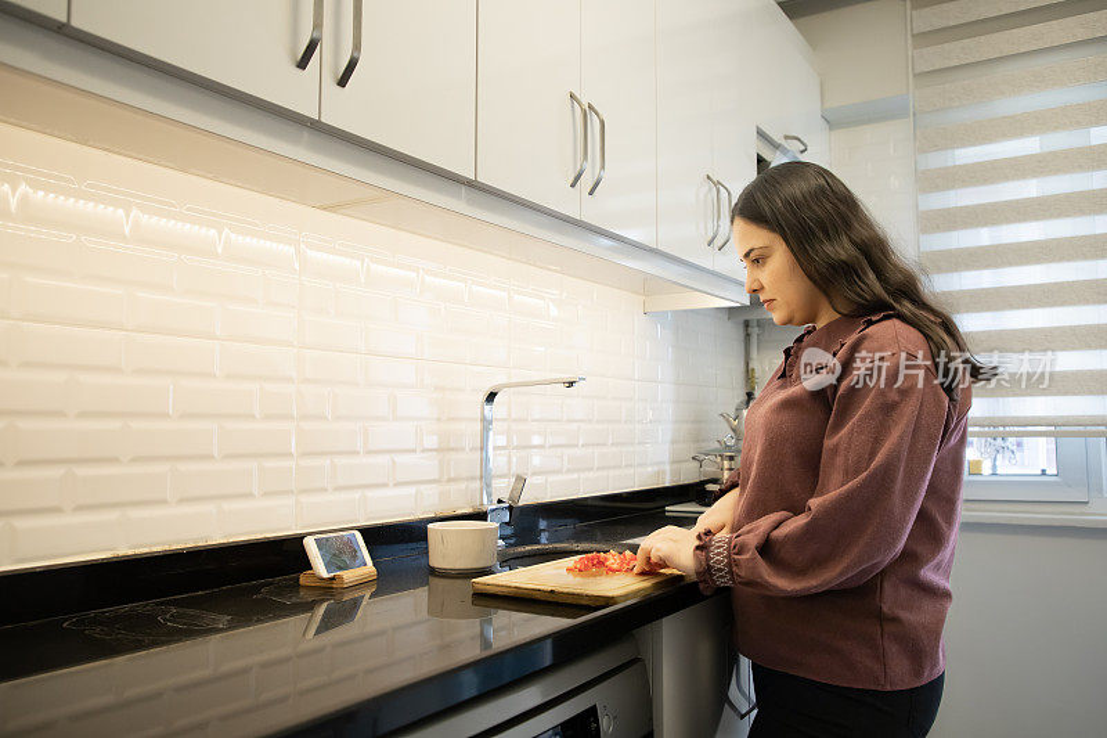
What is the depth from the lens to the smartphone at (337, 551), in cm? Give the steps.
Opposite edges: (308, 560), (365, 544)
Physical size parallel to the image plane ≈ 10.9 cm
Apparent size = sqrt((365 - 308)^2 + (560 - 544)^2) = 59 px
Focal length ≈ 810 px
Depth = focal length * physical size / apparent size = 810 * 10.9 / 59 = 149.6 cm
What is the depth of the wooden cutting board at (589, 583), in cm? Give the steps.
Opposite edges: (472, 589), (681, 575)
Physical size parallel to the image plane ≈ 35.2 cm
Apparent size = sqrt((681 - 472)^2 + (589 - 575)^2) = 209 px
Depth = focal length * physical size / apparent size = 810 * 35.2 / 209 = 136.4 cm
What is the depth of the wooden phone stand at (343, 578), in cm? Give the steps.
Opposite edges: (299, 582), (377, 575)
Physical size parallel to the image plane ≈ 14.1 cm
Apparent size = sqrt((377 - 299)^2 + (582 - 575)^2) = 78 px
Depth = focal length * physical size / apparent size = 810 * 14.1 / 78 = 146.4 cm
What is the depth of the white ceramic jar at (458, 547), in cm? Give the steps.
Opposite edges: (427, 545), (498, 545)
Physical size parallel to the image plane ≈ 14.1 cm
Apparent size = 498 - 427 = 71 px
Depth = focal length * physical size / apparent size = 810 * 14.1 / 71 = 160.9 cm
